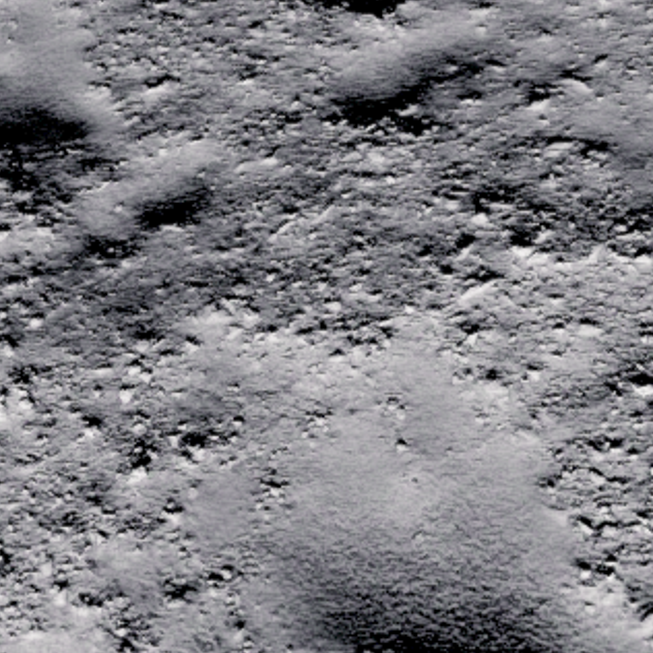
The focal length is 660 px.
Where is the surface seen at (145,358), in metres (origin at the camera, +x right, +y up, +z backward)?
(-0.87, -0.18, -3.30)

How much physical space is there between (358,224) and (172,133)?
1.42 meters

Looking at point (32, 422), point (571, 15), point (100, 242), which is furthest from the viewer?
point (571, 15)

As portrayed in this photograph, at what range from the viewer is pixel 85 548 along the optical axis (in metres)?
2.82

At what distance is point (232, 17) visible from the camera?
479 cm

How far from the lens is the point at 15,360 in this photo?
3.46 metres

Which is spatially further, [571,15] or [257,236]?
[571,15]

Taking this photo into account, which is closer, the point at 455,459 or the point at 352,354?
the point at 455,459

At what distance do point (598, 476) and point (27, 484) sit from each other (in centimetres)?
252

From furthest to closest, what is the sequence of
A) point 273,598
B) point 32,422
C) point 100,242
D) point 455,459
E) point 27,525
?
point 100,242 → point 32,422 → point 27,525 → point 455,459 → point 273,598

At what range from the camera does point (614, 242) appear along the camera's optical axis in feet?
10.4

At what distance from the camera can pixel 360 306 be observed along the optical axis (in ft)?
10.6

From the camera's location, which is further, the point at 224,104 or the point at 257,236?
the point at 224,104

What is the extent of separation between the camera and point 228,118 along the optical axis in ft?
13.9

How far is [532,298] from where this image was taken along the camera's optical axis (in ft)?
10.1

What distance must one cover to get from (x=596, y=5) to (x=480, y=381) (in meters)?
2.71

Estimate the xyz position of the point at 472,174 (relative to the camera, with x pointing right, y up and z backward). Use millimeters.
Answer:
(782, 772, -3600)

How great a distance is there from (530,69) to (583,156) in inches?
30.3

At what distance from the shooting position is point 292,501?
9.04ft

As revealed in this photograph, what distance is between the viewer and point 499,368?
2910 millimetres

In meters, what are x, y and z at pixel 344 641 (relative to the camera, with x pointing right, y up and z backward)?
(0.07, -1.22, -2.40)

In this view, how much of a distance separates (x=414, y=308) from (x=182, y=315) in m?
1.16

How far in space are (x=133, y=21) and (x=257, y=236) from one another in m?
2.24
